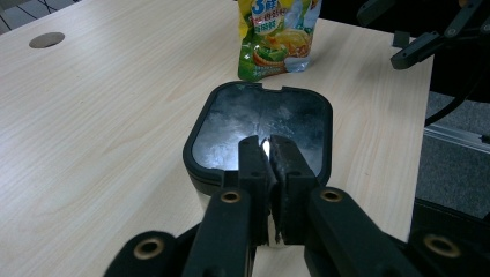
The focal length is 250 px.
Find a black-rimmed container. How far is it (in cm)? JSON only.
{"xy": [262, 124], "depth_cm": 13.7}
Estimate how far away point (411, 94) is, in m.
0.281
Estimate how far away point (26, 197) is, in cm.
20.7
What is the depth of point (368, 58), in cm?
32.7
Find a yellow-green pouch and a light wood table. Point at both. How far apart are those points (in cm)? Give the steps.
Yellow-green pouch: pixel (277, 37), depth ≈ 27.2 cm
Light wood table: pixel (104, 115), depth ≈ 26.6 cm
Difference in the image plane ≈ 20.4 cm
Depth difference = 27.2 - 26.6 = 0.6 cm
Total distance = √(difference in the image plane² + depth difference²) = √(20.4² + 0.6²) = 20.4 cm
